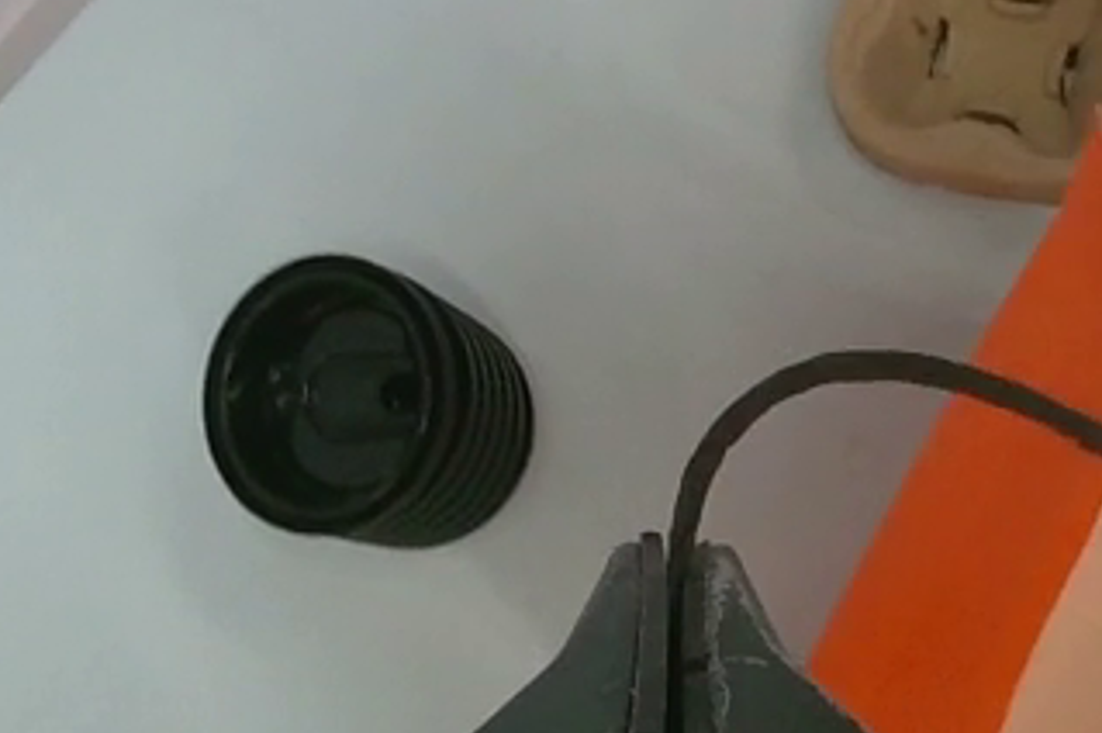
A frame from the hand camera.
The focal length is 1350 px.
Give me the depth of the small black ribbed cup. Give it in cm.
45 centimetres
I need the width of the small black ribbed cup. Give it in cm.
11 centimetres
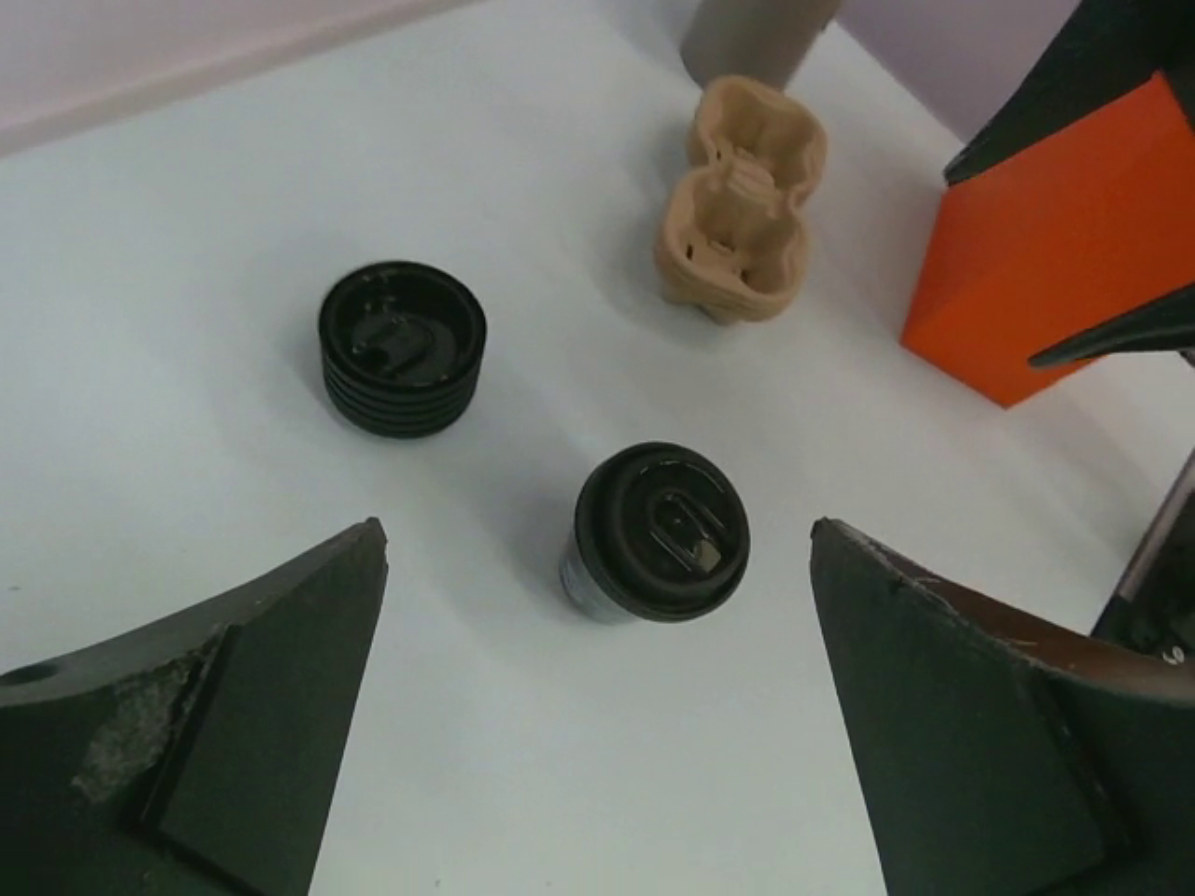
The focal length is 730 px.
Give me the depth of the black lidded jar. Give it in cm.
34 centimetres
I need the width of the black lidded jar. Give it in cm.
9 centimetres
